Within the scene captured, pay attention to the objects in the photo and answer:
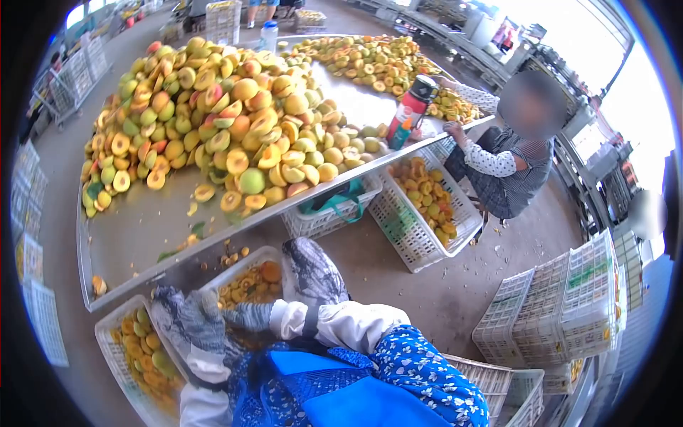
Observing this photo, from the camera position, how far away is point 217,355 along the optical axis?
262 mm

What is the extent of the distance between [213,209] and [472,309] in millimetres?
1278

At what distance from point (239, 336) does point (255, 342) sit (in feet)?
0.187

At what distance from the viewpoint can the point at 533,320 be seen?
1.848 ft

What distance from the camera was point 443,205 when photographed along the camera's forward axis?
3.417 ft

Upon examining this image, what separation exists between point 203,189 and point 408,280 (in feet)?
3.074

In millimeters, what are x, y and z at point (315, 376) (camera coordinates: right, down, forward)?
(-39, 229, 224)

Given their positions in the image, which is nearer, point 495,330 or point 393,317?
point 393,317

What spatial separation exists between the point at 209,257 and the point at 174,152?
522mm

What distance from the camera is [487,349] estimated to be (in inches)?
30.30

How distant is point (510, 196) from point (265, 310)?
44.41 inches

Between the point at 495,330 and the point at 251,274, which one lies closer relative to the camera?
the point at 251,274

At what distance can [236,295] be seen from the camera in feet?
1.883

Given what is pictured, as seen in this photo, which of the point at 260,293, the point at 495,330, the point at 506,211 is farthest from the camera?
the point at 506,211

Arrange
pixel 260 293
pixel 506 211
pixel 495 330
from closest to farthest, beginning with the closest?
pixel 260 293 < pixel 495 330 < pixel 506 211

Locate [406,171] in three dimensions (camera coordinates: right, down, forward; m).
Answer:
(0.299, -0.166, 1.031)

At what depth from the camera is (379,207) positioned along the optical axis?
1.060 meters

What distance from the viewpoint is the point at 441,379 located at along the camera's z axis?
0.162 metres

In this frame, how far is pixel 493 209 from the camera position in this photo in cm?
95.6

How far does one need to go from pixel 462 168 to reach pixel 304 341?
1.040 meters

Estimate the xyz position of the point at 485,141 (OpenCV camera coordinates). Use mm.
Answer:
(975, -446, 1251)

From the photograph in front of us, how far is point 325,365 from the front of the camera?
26.2cm
